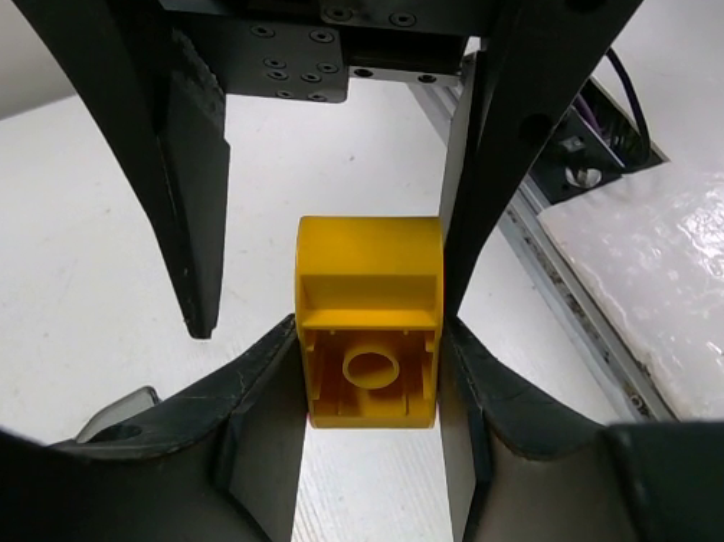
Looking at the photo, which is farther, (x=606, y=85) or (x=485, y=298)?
(x=606, y=85)

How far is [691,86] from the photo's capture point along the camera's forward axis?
0.513 meters

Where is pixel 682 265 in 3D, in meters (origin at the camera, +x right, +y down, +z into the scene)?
(0.249, -0.004, 0.421)

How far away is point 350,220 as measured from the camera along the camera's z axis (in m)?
0.123

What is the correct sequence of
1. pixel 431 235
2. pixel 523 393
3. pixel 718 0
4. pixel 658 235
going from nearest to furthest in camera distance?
pixel 523 393 < pixel 431 235 < pixel 658 235 < pixel 718 0

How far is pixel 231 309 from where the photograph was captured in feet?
1.486

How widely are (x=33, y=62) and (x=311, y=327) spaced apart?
2.123 feet

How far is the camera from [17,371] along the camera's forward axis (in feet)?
1.470

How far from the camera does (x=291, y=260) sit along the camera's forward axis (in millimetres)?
470

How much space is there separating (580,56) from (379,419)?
0.095 meters

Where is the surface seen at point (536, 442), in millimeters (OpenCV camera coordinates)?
(21, 21, 67)

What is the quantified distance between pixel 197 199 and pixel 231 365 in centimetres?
5.9

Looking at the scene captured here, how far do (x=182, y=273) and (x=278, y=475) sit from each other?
66 millimetres

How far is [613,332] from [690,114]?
24.2 centimetres

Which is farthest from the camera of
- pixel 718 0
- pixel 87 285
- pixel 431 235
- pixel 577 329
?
pixel 718 0

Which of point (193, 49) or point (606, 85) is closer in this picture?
point (193, 49)

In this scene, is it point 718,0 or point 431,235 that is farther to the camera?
point 718,0

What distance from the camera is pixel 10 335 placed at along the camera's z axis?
46.6cm

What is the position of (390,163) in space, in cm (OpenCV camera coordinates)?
(2.6, -9.8, 51.1)

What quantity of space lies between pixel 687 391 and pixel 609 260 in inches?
4.40

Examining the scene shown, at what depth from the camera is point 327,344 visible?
0.133 metres

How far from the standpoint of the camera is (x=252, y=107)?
1.874ft

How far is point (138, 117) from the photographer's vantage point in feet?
0.405
